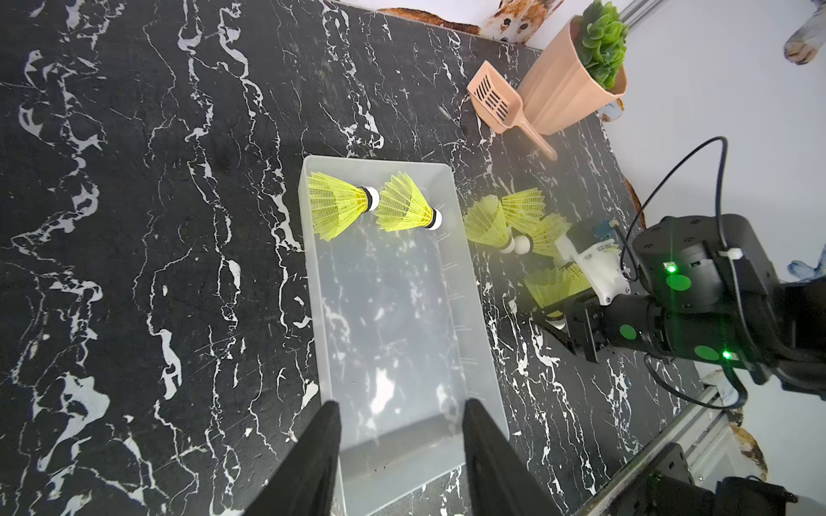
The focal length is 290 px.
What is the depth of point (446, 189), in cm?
34.7
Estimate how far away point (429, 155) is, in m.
0.410
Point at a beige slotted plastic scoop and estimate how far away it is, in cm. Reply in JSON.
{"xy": [494, 97], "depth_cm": 50.4}
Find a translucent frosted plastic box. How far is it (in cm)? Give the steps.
Position in the image: (402, 348)
Endpoints: (315, 339), (482, 312)
Size in pixels = sqrt((482 - 315)^2 + (339 - 312)^2) = 169 px
Physical size: about 17.6 cm
Depth = focal length * physical size / size in pixels = 290 * 17.6 / 169 = 30.2 cm
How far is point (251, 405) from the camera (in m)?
0.254
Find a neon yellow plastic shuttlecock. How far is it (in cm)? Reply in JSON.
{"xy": [523, 205], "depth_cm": 40.5}
